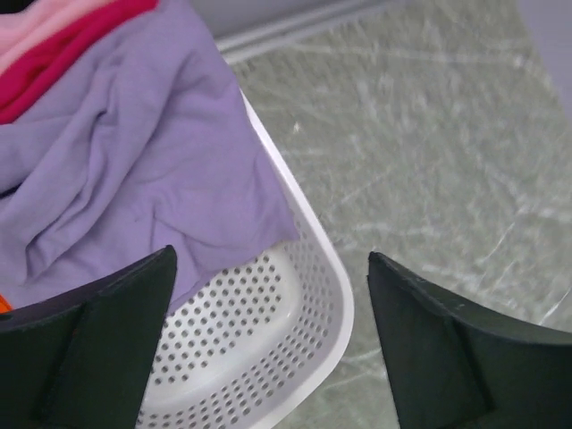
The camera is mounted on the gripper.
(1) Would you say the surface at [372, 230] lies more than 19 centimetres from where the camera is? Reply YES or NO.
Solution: YES.
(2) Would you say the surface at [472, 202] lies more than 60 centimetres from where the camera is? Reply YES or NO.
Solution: NO.
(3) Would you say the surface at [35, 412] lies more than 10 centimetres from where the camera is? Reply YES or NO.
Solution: NO.
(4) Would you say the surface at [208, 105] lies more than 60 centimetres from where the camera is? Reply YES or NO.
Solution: NO.
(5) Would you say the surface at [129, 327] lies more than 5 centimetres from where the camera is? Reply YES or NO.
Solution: YES.
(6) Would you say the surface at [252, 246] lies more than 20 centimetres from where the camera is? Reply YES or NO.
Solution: YES.
